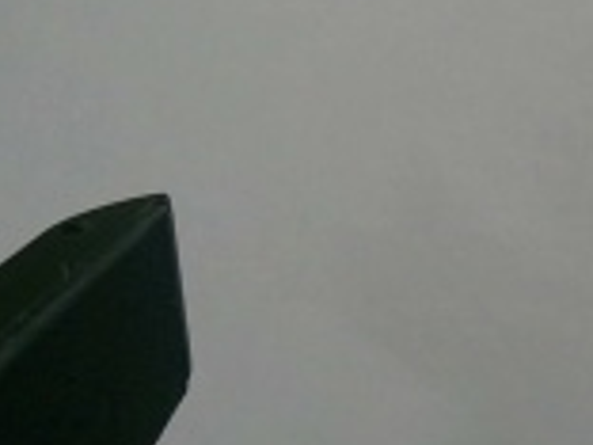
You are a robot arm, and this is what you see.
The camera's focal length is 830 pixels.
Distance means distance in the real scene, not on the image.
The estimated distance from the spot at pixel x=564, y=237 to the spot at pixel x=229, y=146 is 111 millimeters.
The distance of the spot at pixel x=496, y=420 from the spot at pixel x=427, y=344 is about 27 millimeters.
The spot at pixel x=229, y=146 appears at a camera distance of 270 millimeters.
